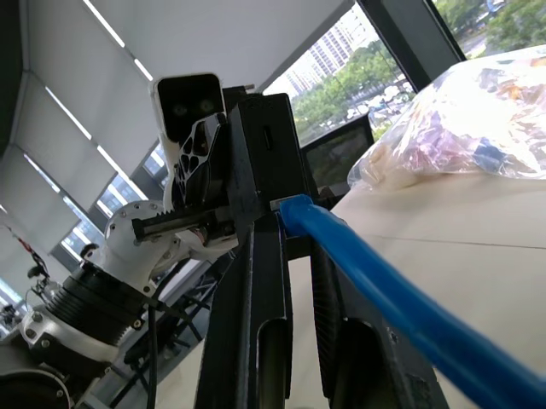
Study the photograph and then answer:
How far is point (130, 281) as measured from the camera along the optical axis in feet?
0.761

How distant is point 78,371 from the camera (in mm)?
214

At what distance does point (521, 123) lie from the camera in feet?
1.250

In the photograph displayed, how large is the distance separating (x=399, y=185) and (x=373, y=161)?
2.60 inches

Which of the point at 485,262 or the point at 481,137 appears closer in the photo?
the point at 485,262

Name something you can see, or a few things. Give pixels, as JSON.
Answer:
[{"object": "blue cord", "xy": [357, 281]}]

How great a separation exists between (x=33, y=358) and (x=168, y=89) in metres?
0.190

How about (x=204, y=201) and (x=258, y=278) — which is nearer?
(x=258, y=278)

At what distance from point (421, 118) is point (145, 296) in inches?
18.71

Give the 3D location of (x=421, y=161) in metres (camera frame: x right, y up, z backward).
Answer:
(0.216, 0.061, -0.472)

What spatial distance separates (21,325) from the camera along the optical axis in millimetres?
220

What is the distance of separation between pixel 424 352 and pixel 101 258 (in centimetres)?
22.3

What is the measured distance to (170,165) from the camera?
0.200 metres

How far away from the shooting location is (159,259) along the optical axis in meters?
0.237

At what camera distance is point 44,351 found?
0.685ft

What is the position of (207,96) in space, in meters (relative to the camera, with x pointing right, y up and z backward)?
(-0.037, 0.066, -0.206)

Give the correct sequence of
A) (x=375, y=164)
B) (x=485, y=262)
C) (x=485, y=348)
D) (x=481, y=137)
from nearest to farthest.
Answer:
(x=485, y=348) → (x=485, y=262) → (x=481, y=137) → (x=375, y=164)

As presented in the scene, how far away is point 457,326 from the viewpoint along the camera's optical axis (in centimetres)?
6.3
